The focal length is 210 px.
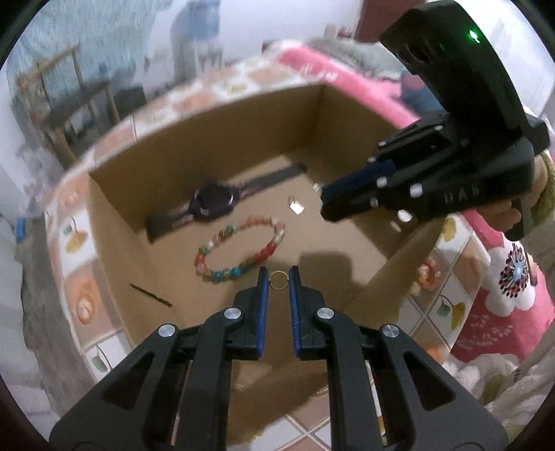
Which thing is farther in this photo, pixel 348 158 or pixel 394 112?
pixel 394 112

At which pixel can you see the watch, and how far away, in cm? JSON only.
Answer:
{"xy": [213, 203], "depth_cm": 23.3}

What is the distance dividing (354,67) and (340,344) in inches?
27.20

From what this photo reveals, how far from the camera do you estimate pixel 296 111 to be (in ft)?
0.82

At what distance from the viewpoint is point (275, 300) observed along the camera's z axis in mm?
199

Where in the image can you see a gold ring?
(278, 279)

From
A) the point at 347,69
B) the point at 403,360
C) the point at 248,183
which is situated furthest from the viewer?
the point at 347,69

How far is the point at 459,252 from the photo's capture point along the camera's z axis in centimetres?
25.1

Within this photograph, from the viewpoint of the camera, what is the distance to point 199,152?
0.20 meters

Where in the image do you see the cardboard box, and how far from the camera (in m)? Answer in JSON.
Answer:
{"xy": [225, 132], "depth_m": 0.207}

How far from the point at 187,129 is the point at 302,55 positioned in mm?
527

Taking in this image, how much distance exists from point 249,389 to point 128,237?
179 mm

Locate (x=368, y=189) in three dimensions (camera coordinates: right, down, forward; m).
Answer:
(0.058, -0.021, 0.129)

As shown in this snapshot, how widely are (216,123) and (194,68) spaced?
1526 millimetres

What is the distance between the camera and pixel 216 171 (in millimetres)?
240

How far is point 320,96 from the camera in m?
0.25

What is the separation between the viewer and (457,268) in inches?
9.41

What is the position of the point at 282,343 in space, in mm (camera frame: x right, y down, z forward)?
(3, 116, 179)

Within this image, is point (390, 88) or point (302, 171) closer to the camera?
point (302, 171)

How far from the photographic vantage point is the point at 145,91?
1.18 meters
